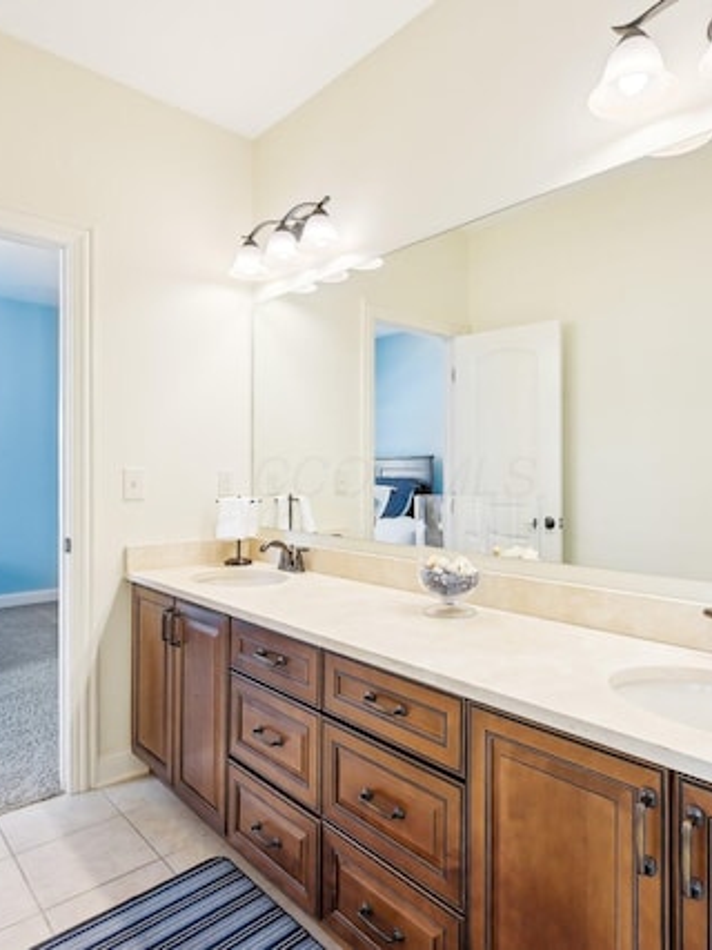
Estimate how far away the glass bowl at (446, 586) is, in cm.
180.3
